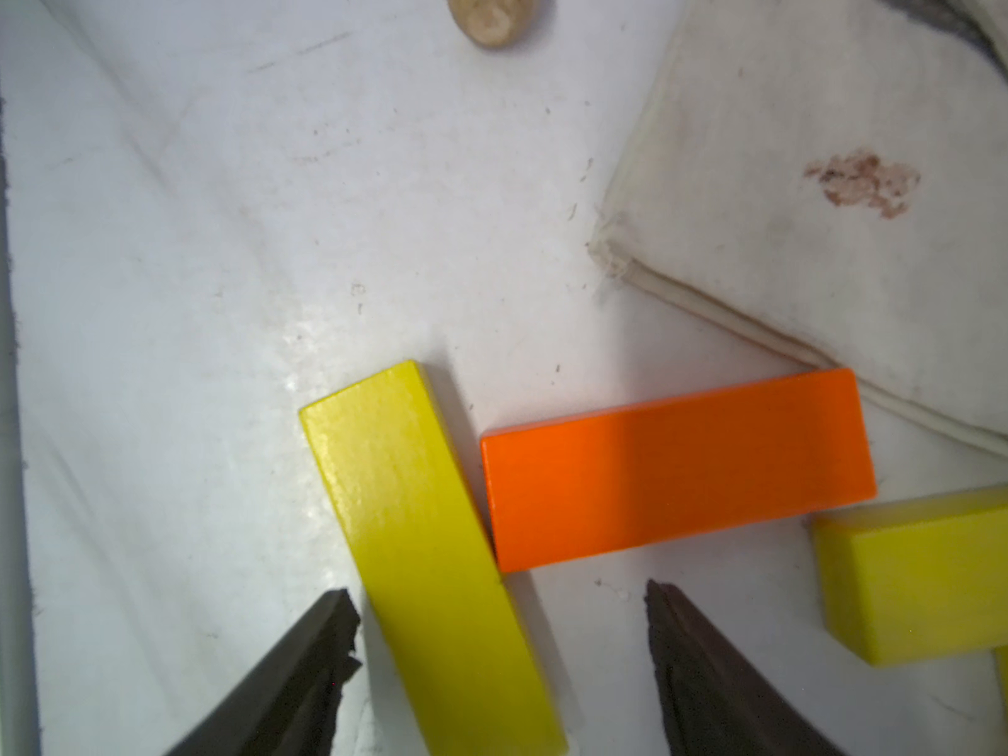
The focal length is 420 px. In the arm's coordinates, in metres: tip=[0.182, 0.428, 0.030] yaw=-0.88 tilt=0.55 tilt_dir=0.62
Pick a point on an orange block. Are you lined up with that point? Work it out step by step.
Orange block: pixel (676, 465)
Where the gripper would land: (499, 611)
Offset right in the image ~ 0.041 m
Offset up in the image ~ 0.031 m
Image right, in the arm's axes = (cos(yaw), sin(yaw)) = (cos(-0.88), sin(-0.88)) = (0.637, -0.771)
Image up, in the arm's axes = (-sin(yaw), cos(yaw)) = (0.771, 0.637)
Move = offset right * image right + offset up * image up = 0.041 * (0.637, -0.771) + 0.031 * (0.771, 0.637) = (0.050, -0.012) m
New position = tip + move = (0.182, 0.428) + (0.050, -0.012) = (0.232, 0.416) m
Distance to move = sqrt(0.050**2 + (-0.012)**2) = 0.051 m
Lined up (within 0.02 m)? 0.051 >= 0.02, so no
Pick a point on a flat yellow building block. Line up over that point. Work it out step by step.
Flat yellow building block: pixel (422, 544)
Where the gripper would land: (499, 611)
Offset right in the image ~ -0.017 m
Offset up in the image ~ 0.014 m
Image right, in the arm's axes = (cos(yaw), sin(yaw)) = (cos(-0.88), sin(-0.88)) = (0.637, -0.771)
Image up, in the arm's axes = (-sin(yaw), cos(yaw)) = (0.771, 0.637)
Move = offset right * image right + offset up * image up = -0.017 * (0.637, -0.771) + 0.014 * (0.771, 0.637) = (0.000, 0.022) m
New position = tip + move = (0.182, 0.428) + (0.000, 0.022) = (0.182, 0.450) m
Distance to move = sqrt(0.000**2 + 0.022**2) = 0.022 m
Already lined up (within 0.02 m)? 0.022 >= 0.02, so no
